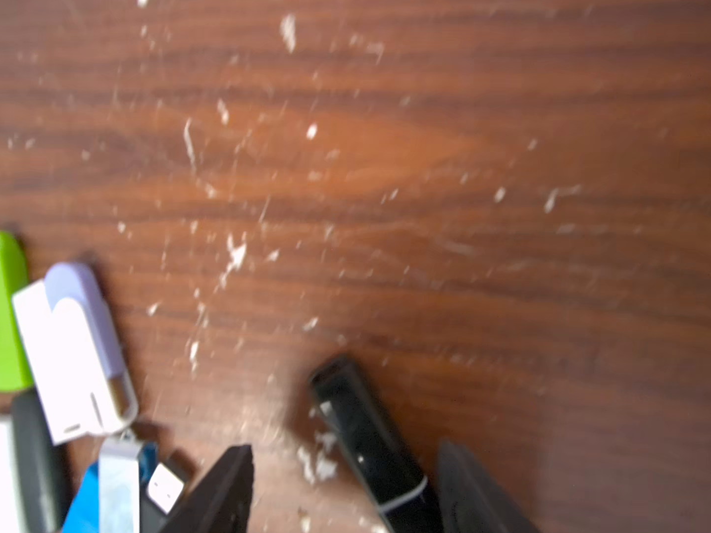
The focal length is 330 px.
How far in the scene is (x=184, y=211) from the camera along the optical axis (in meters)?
0.113

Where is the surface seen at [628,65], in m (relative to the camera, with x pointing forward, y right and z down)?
(0.091, 0.068, -0.047)

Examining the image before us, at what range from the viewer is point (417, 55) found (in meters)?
0.100

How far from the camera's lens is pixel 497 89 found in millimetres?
96

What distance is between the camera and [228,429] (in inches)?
4.37

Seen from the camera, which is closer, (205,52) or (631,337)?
(631,337)

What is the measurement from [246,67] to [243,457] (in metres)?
0.111

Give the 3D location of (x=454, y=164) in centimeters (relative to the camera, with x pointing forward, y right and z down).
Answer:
(9.8, 2.8, -2.7)

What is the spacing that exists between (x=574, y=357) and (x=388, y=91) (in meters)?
0.086

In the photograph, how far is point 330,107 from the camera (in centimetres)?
10.4

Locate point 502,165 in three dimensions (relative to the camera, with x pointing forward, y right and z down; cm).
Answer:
(9.6, 4.0, -2.6)

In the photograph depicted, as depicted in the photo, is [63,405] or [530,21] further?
[63,405]

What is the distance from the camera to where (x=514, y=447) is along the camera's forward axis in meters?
0.096

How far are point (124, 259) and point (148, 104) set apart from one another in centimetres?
5.3

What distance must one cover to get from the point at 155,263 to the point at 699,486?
169 mm

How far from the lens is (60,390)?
11.5cm

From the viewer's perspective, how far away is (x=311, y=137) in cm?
10.5

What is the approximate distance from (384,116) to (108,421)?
13.6 centimetres

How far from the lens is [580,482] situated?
9.3 centimetres

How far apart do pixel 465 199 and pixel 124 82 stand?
0.126 m

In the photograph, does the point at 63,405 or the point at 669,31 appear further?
the point at 63,405
